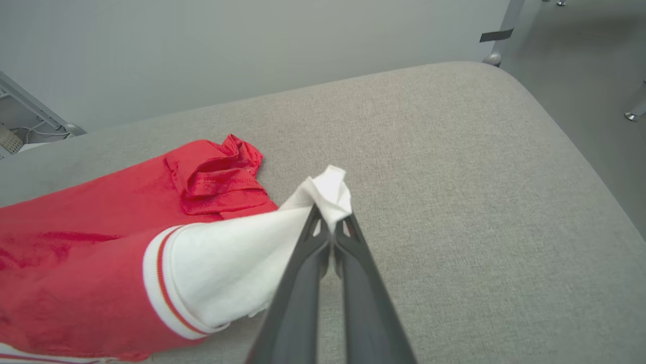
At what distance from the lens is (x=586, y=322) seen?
7.32 inches

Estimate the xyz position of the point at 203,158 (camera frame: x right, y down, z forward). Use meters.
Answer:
(-0.136, -0.025, 0.283)

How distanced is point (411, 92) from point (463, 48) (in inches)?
12.84

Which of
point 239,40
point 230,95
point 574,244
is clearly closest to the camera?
point 574,244

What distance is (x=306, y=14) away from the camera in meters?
0.49

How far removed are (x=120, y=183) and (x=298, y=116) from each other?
0.25 m

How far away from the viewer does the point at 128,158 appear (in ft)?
1.20

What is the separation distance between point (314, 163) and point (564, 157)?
28.7 centimetres

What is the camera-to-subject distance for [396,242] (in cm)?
23.7

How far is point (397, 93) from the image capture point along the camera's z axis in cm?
36.1

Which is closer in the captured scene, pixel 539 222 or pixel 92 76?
pixel 539 222

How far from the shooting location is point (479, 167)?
0.27 m

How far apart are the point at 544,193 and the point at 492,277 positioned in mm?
113

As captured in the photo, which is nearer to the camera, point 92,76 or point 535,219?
point 535,219

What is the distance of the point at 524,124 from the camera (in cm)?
30.2

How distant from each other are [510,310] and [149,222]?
0.37 meters

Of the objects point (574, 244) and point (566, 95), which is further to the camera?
point (566, 95)

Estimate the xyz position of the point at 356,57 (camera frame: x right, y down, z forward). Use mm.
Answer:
(78, -284, 568)

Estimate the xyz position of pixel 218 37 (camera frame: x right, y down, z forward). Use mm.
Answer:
(-222, -307, 521)

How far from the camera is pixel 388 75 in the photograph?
15.84 inches

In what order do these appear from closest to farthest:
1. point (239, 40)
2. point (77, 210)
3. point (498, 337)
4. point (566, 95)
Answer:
1. point (498, 337)
2. point (77, 210)
3. point (239, 40)
4. point (566, 95)

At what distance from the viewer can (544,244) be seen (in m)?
0.22

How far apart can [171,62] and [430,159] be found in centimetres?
60.6
